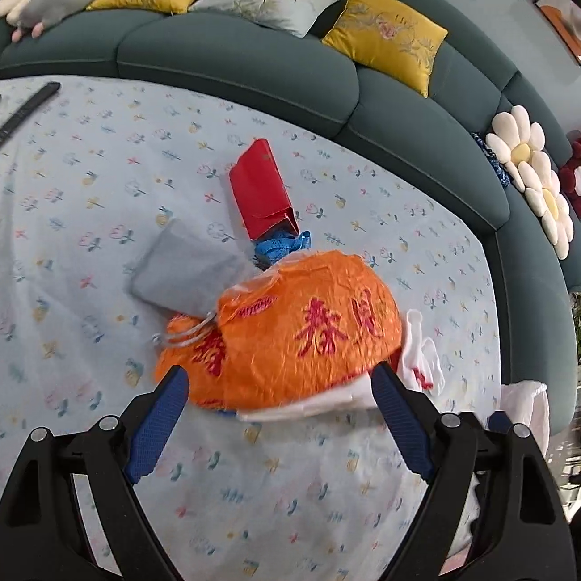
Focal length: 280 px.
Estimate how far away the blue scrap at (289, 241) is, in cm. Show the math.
Physical size: about 5.5 cm
Opposite edges: (255, 257), (310, 232)
Size in pixels = sqrt((310 - 255)^2 + (257 - 232)^2) = 60 px
Distance = focal length * physical size / size in pixels = 280 * 5.5 / 60 = 25.7 cm
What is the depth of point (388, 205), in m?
0.33
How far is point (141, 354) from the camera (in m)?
0.18
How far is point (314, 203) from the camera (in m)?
0.29
